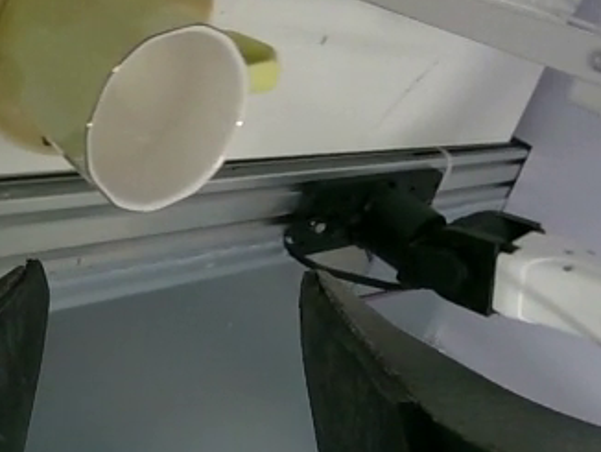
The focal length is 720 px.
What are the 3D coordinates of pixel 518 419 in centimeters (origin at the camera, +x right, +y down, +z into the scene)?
(2.2, 2.0, 7.9)

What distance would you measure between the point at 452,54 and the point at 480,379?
59.7 centimetres

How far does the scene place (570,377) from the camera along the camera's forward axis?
89.7 centimetres

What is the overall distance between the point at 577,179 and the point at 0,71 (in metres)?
0.690

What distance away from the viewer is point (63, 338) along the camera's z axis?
19.20 inches

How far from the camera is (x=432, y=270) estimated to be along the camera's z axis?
23.60 inches

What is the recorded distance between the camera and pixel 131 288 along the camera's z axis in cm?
51.0

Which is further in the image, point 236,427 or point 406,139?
point 236,427

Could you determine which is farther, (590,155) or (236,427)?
(590,155)

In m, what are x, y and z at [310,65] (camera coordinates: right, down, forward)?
(0.006, -0.116, 0.525)

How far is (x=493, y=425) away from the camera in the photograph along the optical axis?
0.076 metres

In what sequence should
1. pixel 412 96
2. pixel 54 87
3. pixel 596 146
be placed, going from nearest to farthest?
1. pixel 54 87
2. pixel 412 96
3. pixel 596 146

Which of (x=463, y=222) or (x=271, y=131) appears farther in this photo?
(x=463, y=222)

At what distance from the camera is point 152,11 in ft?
0.942

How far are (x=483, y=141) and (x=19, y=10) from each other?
57.0 cm

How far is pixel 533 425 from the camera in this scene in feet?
0.250

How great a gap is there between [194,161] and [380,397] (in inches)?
9.90

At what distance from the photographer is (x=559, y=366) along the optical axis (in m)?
0.902

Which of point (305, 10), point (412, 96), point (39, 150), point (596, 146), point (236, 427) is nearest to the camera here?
point (39, 150)

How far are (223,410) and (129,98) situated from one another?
0.439 m

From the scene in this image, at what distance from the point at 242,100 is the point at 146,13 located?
58 mm

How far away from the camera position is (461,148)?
78.4 centimetres

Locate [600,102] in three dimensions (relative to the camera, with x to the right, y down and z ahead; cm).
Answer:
(9.8, -4.1, 25.2)
